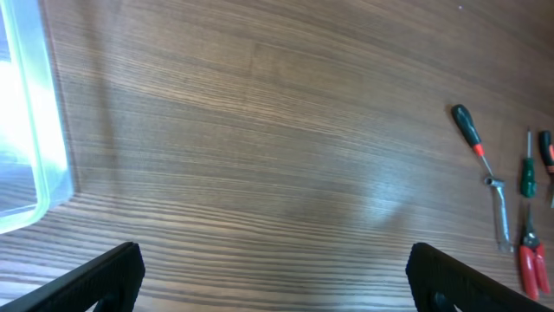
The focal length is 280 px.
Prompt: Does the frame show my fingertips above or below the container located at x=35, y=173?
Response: In the frame, the fingertips are below the container located at x=35, y=173.

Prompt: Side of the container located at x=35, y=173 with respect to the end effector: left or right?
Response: The lateral correction needed for the container located at x=35, y=173 is to the left.

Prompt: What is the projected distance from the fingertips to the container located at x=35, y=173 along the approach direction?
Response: Only counting the approach direction, the container located at x=35, y=173 is forward of the fingertip plane by 0.181 metres.

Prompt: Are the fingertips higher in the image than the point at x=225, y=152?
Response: No.

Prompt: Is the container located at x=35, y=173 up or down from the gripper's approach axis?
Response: In the gripper's frame, the vertical direction toward the container located at x=35, y=173 is down.

